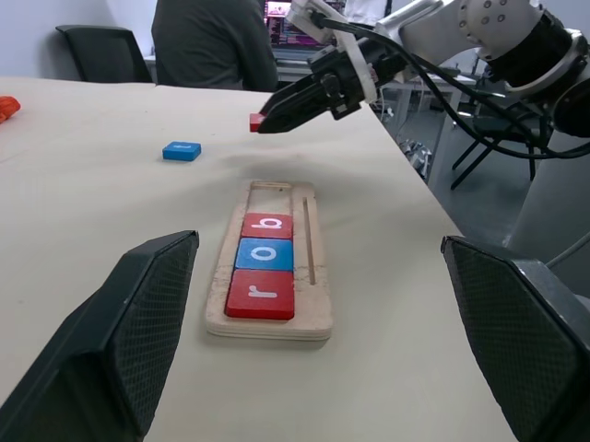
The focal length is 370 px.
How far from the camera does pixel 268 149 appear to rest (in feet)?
1.23

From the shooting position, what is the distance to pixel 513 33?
0.27m

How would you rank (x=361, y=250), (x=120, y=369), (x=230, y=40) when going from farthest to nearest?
(x=230, y=40)
(x=361, y=250)
(x=120, y=369)

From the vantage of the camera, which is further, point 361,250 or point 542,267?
point 361,250

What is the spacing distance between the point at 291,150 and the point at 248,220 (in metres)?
0.16

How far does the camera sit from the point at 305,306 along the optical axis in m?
0.17

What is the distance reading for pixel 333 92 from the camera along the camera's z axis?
29.2cm

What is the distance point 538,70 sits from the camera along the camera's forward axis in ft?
0.93

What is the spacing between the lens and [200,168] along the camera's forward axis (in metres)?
0.33

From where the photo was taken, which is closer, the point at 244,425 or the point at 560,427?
the point at 560,427

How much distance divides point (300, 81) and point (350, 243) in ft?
0.54

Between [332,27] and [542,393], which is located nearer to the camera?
[542,393]

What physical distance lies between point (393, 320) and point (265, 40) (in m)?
0.99

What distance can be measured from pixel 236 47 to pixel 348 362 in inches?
39.77

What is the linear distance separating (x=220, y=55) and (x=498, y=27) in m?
0.87

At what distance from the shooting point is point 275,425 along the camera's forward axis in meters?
0.12

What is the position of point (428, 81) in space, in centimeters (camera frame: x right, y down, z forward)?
(10.7, -11.4, 27.9)

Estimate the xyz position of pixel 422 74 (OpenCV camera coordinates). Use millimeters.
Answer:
(100, -117, 272)

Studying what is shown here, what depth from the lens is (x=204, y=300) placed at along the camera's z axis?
179 millimetres

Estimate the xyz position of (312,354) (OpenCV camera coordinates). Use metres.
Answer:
(0.009, 0.055, 0.154)

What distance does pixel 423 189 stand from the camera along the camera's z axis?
0.30 m

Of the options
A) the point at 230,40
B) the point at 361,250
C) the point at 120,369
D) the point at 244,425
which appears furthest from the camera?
the point at 230,40

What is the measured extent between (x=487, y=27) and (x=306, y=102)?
0.15 m
